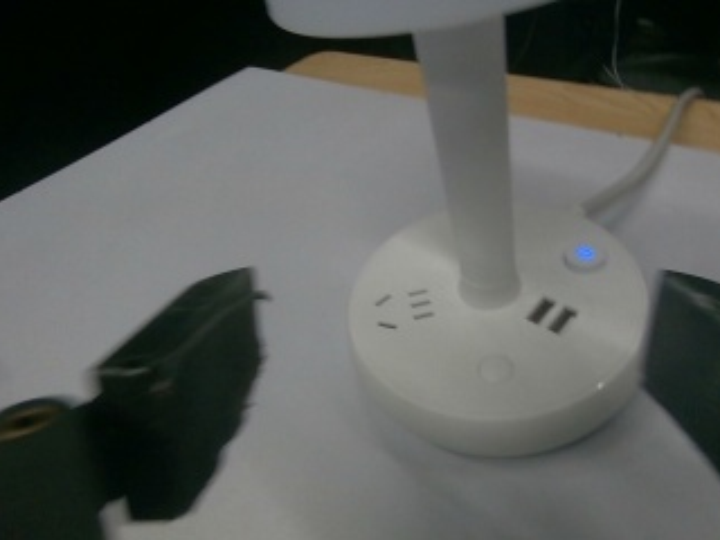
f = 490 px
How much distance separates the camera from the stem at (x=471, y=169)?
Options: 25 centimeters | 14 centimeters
14 centimeters
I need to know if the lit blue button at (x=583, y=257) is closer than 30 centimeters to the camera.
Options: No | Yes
Yes
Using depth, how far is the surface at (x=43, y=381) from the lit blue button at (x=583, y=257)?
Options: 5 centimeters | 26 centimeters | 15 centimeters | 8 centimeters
26 centimeters
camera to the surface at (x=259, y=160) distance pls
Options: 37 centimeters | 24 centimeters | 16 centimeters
37 centimeters
